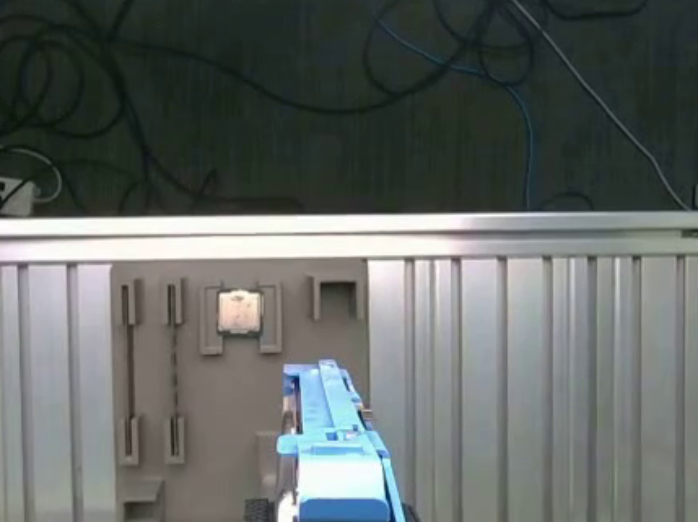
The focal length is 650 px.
Question: What distance separates the disk at x=335, y=454 from the camera?
Answer: Around 5.1 in

Question: What distance separates the grey fixture plate at x=152, y=373 from the camera?
Answer: Around 19.9 in

Question: What distance separates the surface at x=425, y=267 from the camera?
Answer: Around 21.6 in

Question: What distance separates the surface at x=342, y=474 from the camera?
Answer: Around 4.8 in

Question: What distance separates the surface at x=270, y=205 from the camera?
Answer: Around 53.9 in

Question: What distance separates the surface at x=160, y=241 from the camera?
Answer: Around 20.4 in

Question: Depth to the surface at x=352, y=132, please.
Answer: Around 55.0 in

